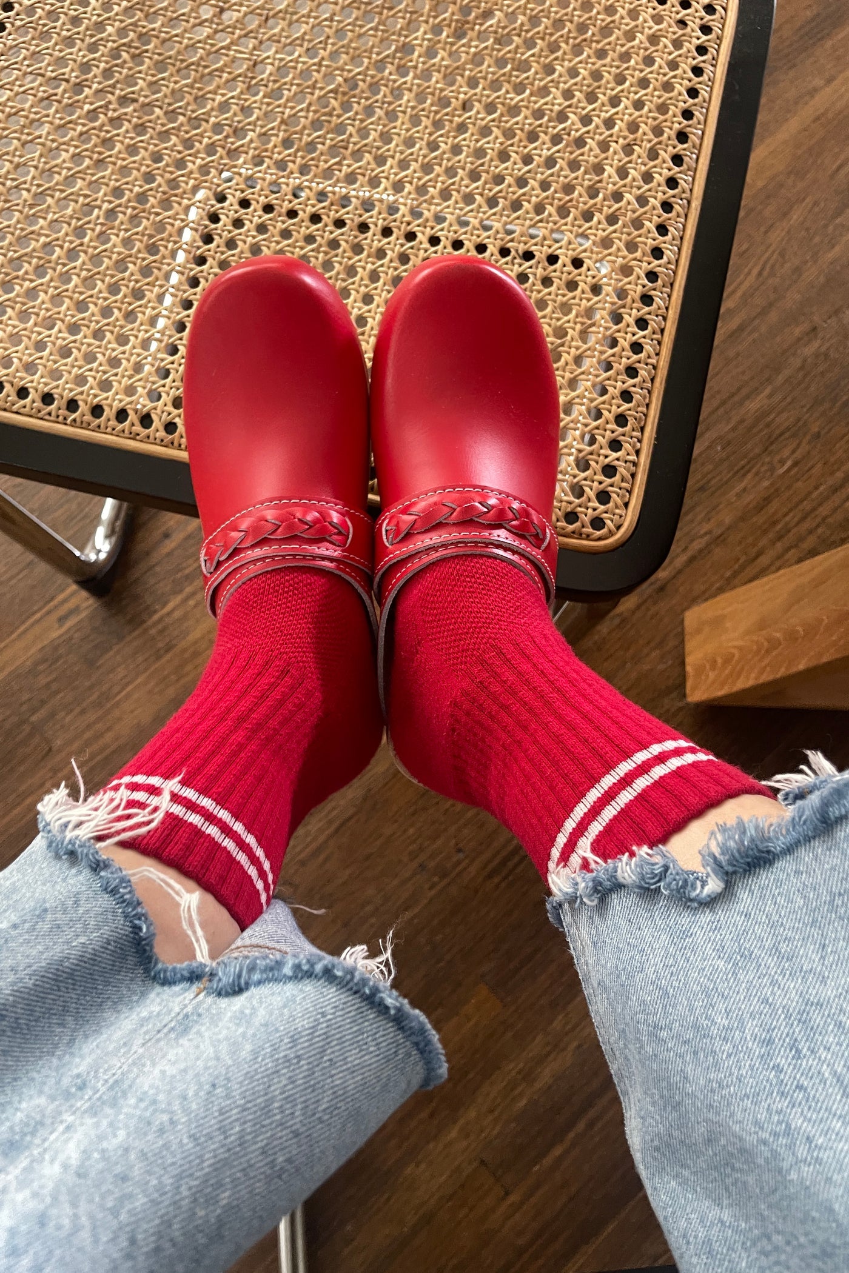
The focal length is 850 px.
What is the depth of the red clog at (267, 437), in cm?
62.1
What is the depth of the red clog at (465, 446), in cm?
61.5
